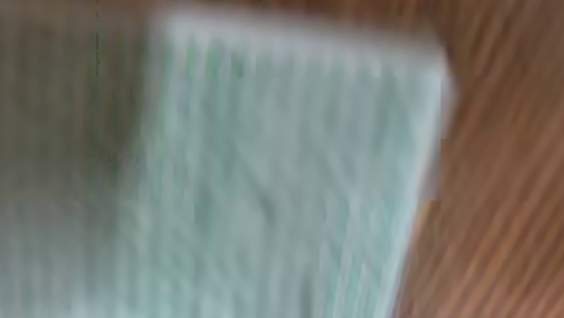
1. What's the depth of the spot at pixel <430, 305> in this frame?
Around 92 millimeters
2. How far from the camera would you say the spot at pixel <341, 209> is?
Around 86 millimeters
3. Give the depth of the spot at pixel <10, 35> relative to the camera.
Around 82 millimeters
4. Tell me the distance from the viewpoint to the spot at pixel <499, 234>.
Around 87 millimeters
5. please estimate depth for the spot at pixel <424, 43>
Around 79 millimeters
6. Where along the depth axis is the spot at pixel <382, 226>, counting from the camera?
Around 87 millimeters
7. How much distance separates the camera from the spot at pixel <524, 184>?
Around 84 millimeters
